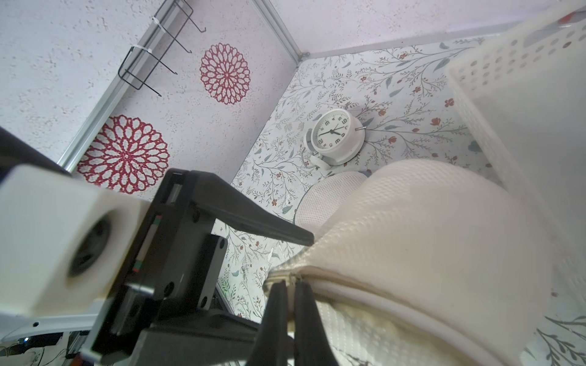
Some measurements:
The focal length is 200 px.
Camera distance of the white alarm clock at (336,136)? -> 44.5 cm.
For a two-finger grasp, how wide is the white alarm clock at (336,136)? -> 12.8 cm.
